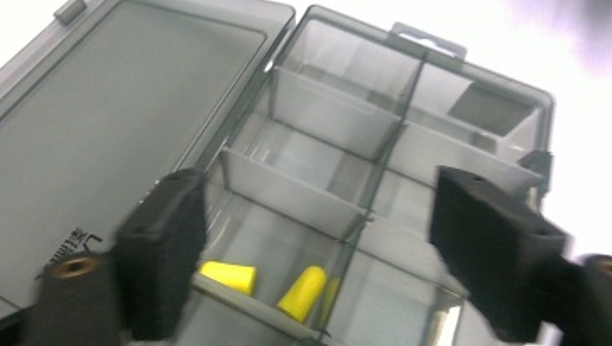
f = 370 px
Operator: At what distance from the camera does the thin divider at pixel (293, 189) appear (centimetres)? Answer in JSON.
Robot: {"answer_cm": 15.5}
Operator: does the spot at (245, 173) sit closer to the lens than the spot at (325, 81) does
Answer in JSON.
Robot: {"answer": true}
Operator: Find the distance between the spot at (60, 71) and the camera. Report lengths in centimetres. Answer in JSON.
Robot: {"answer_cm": 20.6}
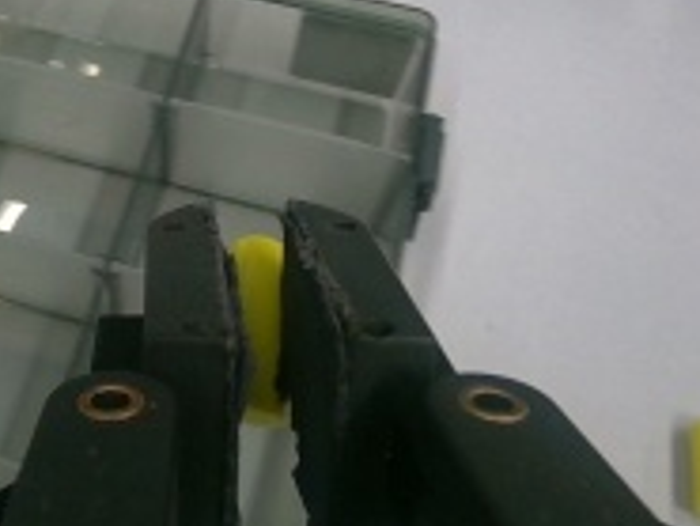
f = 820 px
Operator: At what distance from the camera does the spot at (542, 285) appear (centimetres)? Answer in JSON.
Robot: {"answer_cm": 25.5}
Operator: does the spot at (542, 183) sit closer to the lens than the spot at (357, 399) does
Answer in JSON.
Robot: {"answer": false}
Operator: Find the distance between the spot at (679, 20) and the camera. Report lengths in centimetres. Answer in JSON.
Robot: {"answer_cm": 31.3}
